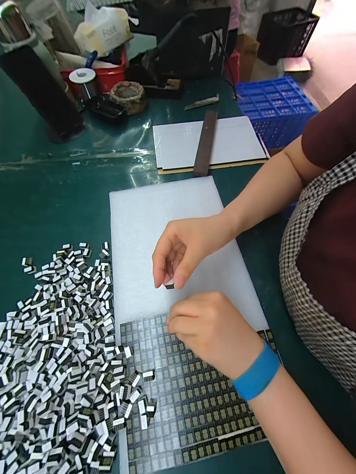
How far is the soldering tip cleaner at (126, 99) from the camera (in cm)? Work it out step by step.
Edge pixels: (110, 96), (145, 96)
True size ~ 9.5 cm
Size in the image = 145 - 110 = 35 px
Focal length ~ 180 px
Distance from the camera = focal length * true size / size in the image = 180 * 9.5 / 35 = 48.9 cm
